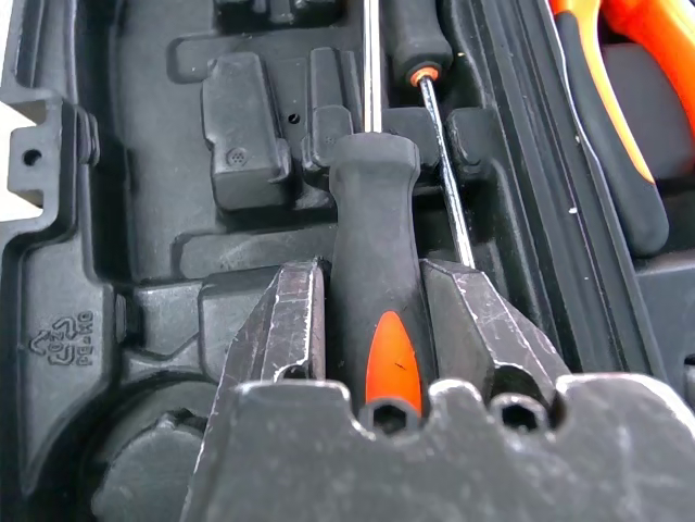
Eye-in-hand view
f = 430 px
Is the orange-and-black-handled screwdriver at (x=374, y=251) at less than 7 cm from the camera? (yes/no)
no
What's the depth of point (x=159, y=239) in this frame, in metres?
0.127 m or so.
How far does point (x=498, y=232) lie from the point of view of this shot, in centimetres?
Its depth is about 12.1 cm.
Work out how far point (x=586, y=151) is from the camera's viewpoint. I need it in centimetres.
11.4 cm or so.
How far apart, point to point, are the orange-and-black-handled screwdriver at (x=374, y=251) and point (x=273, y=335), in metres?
The distance is about 0.033 m.
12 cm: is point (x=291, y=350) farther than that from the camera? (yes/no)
no
